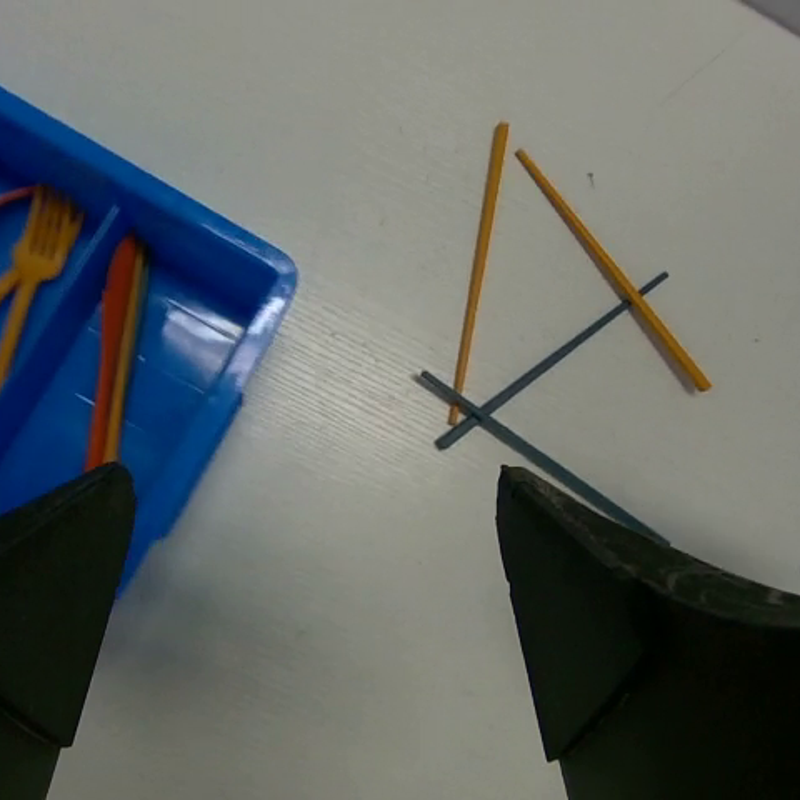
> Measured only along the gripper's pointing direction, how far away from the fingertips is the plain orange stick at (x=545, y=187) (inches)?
10.9 inches
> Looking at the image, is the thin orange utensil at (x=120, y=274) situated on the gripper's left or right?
left
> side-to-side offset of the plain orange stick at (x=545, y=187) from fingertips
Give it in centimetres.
13.2 centimetres to the right
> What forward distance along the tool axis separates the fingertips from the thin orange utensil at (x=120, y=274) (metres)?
0.179 metres
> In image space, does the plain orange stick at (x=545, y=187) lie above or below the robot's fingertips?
above
